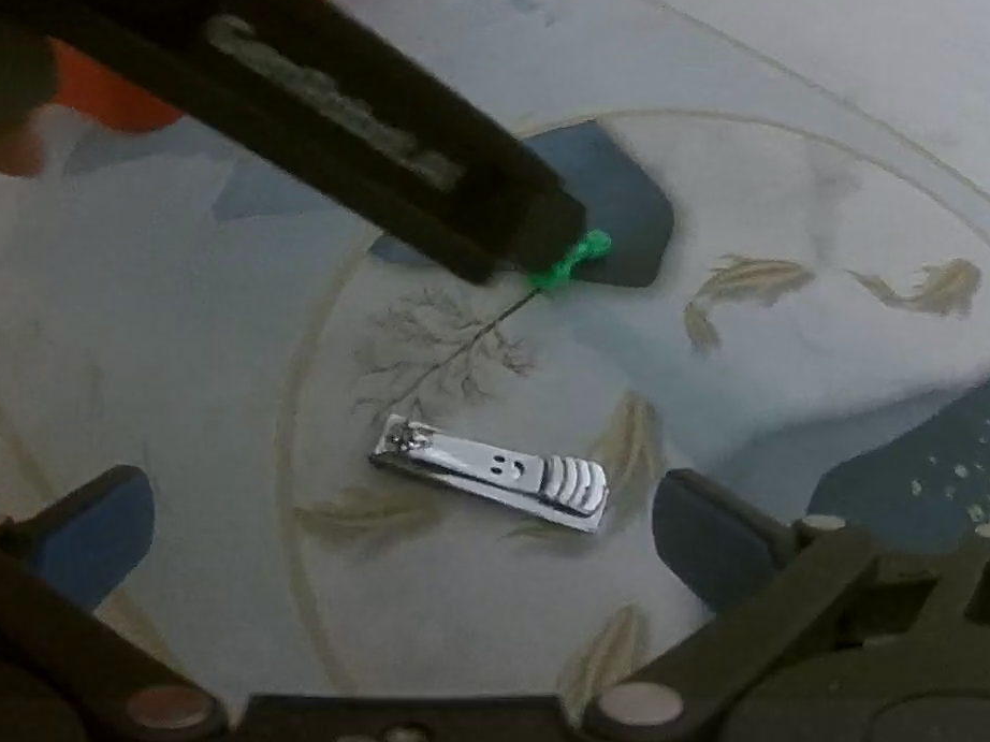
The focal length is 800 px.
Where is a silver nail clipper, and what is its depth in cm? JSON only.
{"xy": [492, 486], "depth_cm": 18.7}
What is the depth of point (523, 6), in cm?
31.5
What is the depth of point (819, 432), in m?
0.19
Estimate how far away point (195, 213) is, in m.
0.25
